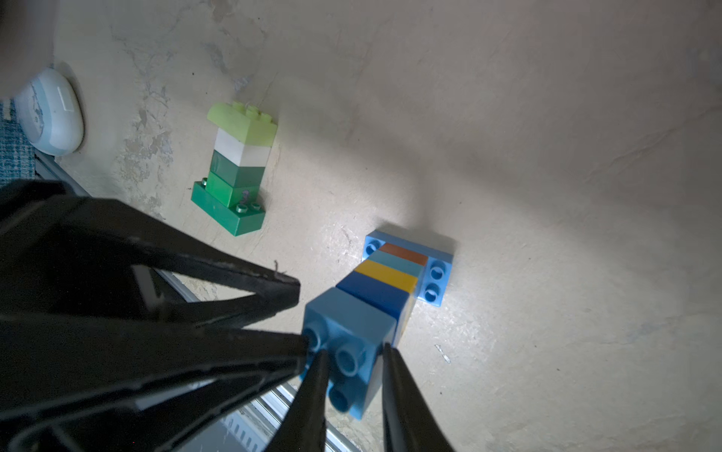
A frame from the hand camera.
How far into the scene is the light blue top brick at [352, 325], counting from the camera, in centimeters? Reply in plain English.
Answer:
Estimated at 8.8 cm.
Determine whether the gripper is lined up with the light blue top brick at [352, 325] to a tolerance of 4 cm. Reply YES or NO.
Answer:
YES
